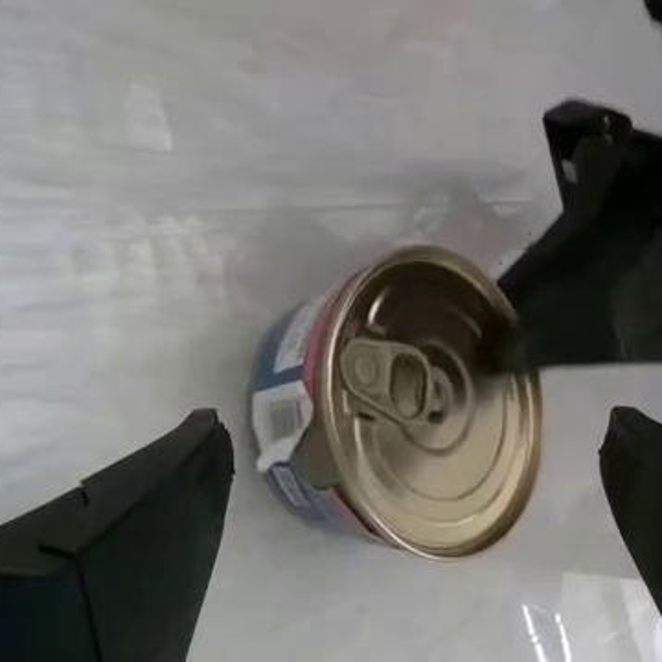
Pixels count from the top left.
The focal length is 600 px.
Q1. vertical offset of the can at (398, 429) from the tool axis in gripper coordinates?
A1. Down: 0.021 m.

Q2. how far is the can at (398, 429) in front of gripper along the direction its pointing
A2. Approx. 0.042 m.

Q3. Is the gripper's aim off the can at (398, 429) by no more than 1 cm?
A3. No.

